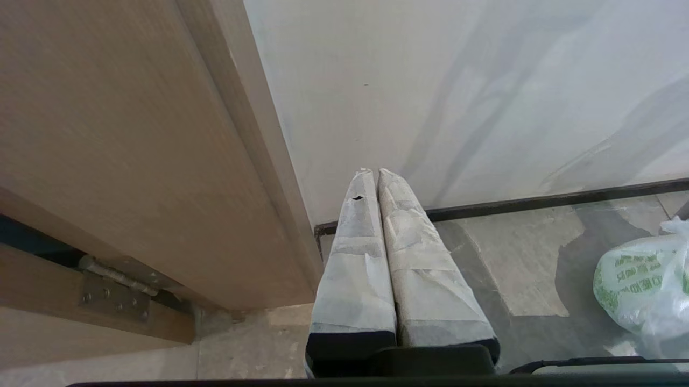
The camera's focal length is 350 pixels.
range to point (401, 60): 15.9 inches
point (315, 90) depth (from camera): 16.8 inches
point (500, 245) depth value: 30.7 inches
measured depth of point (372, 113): 18.8 inches
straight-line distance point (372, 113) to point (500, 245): 19.1 inches
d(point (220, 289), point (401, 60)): 17.2 inches
